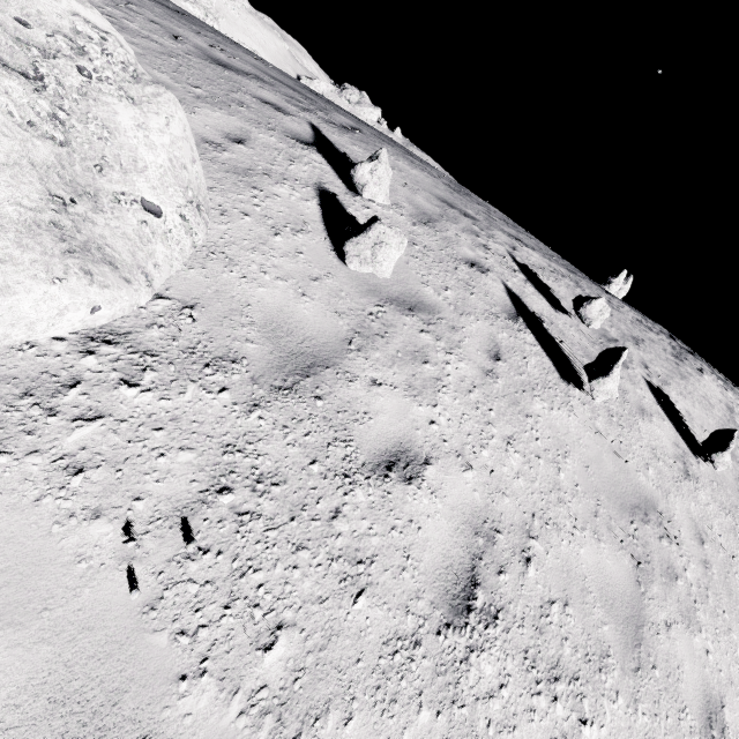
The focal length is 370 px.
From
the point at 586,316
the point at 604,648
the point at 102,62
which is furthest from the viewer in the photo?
the point at 586,316

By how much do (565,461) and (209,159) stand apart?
5284 millimetres

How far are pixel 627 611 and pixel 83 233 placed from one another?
18.7 feet

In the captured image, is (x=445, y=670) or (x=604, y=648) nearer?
(x=445, y=670)

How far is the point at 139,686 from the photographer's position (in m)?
1.70

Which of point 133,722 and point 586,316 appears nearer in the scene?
point 133,722

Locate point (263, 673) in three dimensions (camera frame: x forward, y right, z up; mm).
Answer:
(1963, -561, -1616)

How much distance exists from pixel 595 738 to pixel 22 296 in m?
4.87

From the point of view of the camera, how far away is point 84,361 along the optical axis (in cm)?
226

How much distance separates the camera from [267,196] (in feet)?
13.4

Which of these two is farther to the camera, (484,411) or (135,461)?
(484,411)

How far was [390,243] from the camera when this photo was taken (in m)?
3.98

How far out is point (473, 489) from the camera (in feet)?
11.3

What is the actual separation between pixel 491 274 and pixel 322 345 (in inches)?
166

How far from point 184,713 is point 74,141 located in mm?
3498

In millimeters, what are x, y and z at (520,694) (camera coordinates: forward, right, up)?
(2672, 1090, -2350)

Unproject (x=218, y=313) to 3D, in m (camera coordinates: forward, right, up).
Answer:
(2.95, -1.20, 0.45)

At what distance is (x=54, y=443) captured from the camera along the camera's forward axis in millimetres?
1983

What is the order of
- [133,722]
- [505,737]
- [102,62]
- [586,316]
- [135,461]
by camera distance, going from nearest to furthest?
[133,722], [135,461], [505,737], [102,62], [586,316]

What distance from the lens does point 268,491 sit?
2447mm

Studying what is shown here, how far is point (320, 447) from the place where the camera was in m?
2.81

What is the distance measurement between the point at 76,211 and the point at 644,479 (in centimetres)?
707

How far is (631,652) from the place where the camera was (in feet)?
11.4
